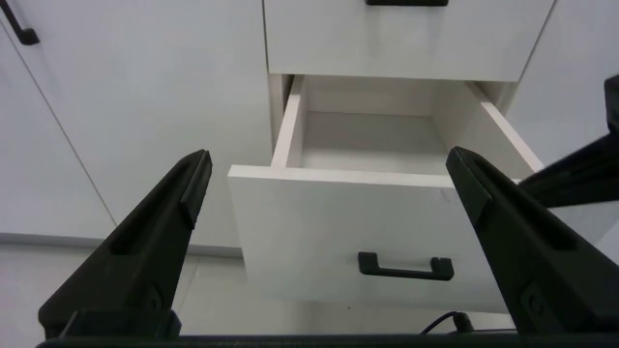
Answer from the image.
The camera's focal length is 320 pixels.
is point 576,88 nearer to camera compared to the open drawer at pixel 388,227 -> no
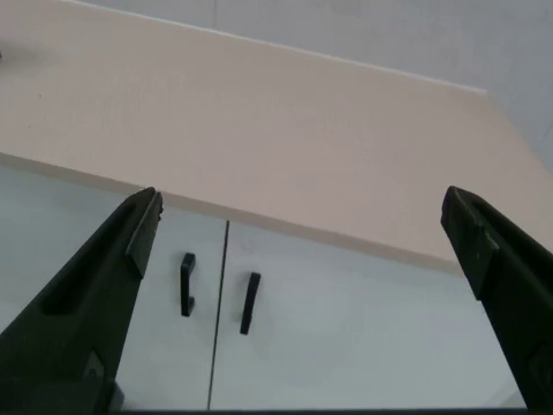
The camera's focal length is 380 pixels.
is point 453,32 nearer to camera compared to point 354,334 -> no
